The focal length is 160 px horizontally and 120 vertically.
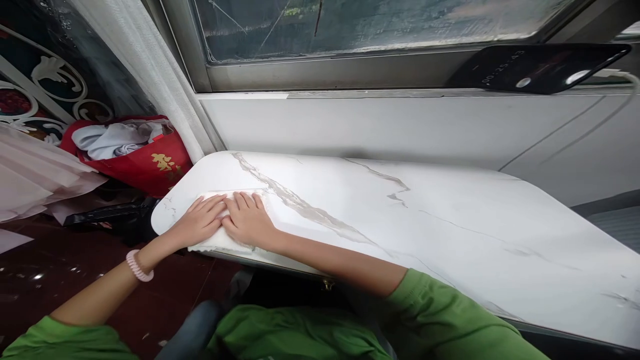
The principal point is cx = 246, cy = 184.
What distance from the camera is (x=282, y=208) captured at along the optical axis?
1.152 ft

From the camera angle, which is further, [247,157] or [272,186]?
[247,157]

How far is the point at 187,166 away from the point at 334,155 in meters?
0.46

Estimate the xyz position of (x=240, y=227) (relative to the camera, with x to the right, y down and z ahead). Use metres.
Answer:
(-0.011, 0.100, 0.280)

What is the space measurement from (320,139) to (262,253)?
0.42m

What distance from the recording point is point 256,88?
1.604 feet

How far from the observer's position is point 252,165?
0.48 meters

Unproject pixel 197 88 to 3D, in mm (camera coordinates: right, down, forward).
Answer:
(-162, -420, 528)

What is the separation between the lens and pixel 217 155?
541 mm

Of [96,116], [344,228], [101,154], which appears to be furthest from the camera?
[96,116]

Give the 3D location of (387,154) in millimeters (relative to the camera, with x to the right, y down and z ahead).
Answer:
(389, -109, 443)

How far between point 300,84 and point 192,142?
0.38m

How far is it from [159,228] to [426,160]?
2.359ft

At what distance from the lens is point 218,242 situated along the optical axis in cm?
28.0

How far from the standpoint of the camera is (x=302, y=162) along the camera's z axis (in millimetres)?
470

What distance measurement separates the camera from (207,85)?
0.51 m

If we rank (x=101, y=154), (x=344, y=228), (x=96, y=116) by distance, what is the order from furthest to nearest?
1. (x=96, y=116)
2. (x=101, y=154)
3. (x=344, y=228)

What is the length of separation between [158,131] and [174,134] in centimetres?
9.6

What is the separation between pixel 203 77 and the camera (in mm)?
484

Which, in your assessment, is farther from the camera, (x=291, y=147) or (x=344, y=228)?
(x=291, y=147)

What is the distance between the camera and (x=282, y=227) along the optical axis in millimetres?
314

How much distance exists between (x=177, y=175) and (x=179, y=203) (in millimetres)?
164

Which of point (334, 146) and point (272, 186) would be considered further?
point (334, 146)
